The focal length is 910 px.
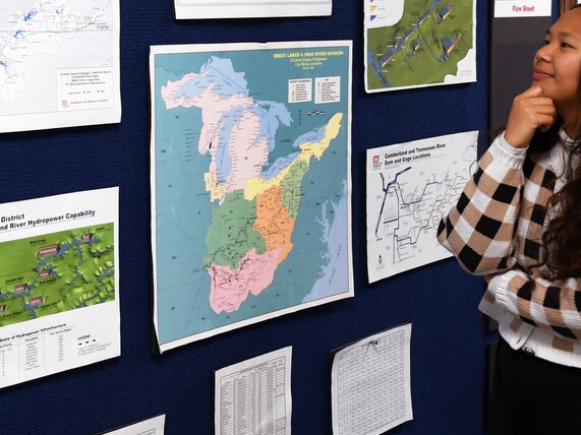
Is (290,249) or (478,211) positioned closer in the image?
(478,211)

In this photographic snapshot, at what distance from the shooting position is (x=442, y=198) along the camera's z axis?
243 centimetres

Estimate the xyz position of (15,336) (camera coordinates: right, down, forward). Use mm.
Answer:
(-486, 211, 1630)

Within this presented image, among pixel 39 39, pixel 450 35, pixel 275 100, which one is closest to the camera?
pixel 39 39

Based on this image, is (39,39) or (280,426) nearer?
(39,39)

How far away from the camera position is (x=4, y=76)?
5.09ft

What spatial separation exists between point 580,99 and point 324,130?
2.10 feet

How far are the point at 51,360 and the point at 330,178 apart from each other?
78cm

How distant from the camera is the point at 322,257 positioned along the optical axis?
214 centimetres

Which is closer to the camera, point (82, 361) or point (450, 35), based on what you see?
point (82, 361)

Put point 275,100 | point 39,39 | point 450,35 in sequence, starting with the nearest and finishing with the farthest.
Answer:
1. point 39,39
2. point 275,100
3. point 450,35

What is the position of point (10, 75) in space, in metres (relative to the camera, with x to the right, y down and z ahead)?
(-0.47, -0.24, 1.56)

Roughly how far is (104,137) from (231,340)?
0.56 meters

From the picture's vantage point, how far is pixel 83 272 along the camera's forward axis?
5.61 feet

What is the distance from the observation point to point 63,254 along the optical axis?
5.49ft

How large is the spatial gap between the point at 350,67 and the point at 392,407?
0.92 meters

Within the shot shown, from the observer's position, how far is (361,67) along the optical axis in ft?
7.07

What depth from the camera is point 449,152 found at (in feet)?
7.96

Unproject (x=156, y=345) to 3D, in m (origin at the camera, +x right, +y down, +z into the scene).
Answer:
(-0.27, 0.26, 1.86)

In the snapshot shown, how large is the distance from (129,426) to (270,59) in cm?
82

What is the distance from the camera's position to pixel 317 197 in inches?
83.0

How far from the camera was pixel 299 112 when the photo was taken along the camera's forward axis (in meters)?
2.03

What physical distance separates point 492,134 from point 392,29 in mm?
416
